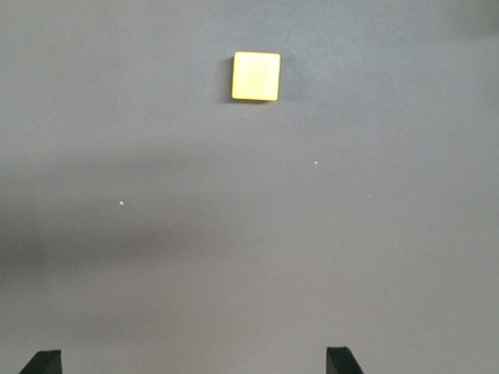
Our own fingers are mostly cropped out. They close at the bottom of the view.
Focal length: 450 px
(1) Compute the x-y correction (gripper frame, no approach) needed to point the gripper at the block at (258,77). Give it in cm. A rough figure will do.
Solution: right 5cm; up 15cm
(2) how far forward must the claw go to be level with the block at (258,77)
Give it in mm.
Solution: roughly 344mm
